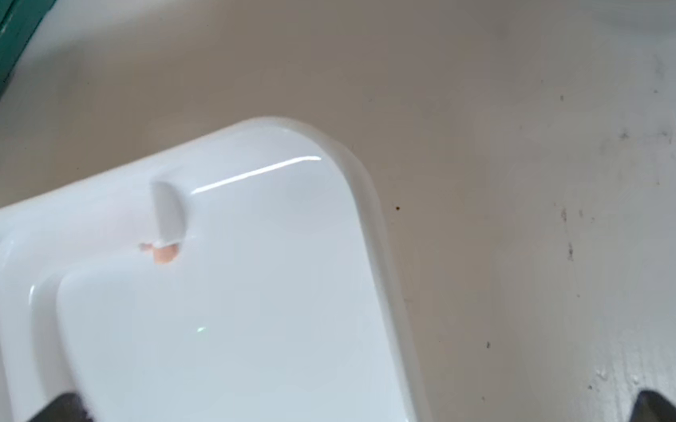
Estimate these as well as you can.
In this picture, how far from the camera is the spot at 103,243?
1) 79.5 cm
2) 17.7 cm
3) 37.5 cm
2) 17.7 cm
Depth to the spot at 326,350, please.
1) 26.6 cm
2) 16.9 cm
2) 16.9 cm
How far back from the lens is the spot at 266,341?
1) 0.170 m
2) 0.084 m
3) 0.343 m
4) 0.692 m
1) 0.170 m
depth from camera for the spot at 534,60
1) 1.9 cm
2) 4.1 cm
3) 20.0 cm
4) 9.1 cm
3) 20.0 cm
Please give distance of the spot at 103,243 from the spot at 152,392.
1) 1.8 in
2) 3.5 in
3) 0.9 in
1) 1.8 in
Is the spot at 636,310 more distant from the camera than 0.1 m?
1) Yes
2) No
1) Yes
